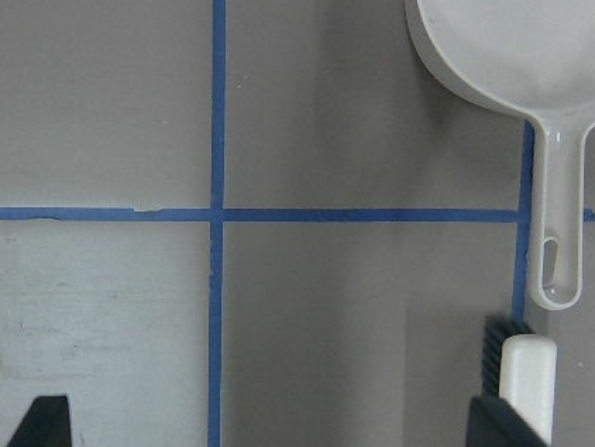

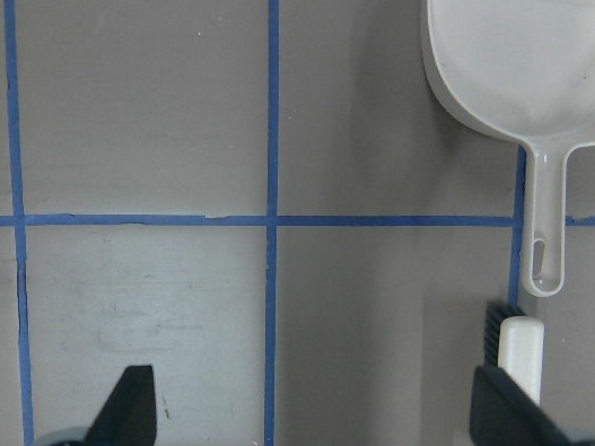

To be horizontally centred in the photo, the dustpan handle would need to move left.
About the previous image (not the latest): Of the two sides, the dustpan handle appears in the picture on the right.
